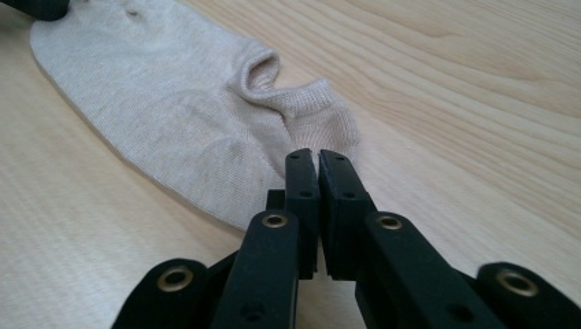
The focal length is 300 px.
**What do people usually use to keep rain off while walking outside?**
An umbrella

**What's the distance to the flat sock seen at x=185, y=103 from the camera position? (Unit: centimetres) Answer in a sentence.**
From where the picture was taken, the flat sock seen at x=185, y=103 is about 11.6 cm away.

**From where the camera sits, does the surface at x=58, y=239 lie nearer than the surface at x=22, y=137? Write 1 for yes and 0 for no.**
1

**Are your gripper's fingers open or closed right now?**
They are closed, or very nearly so.

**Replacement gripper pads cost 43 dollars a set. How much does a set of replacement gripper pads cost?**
43 dollars

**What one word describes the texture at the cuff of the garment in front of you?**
Ribbed

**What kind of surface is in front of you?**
A light wood-grain tabletop

